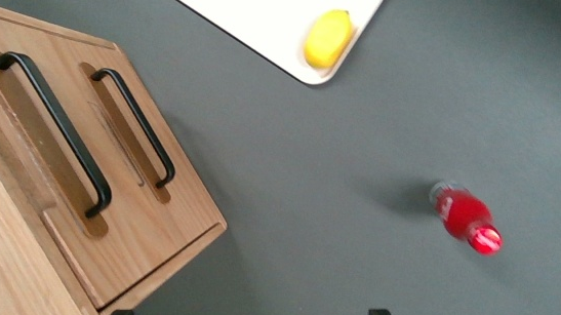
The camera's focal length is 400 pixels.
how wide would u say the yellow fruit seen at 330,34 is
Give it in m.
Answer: roughly 0.051 meters
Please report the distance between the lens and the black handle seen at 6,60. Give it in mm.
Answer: Approximately 355 millimeters.
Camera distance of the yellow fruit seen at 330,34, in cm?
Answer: About 51.0 centimeters from the camera.
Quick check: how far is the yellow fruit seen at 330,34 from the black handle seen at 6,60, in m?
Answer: Estimated: 0.361 meters.
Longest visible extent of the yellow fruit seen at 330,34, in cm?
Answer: 7.9 centimeters or so.
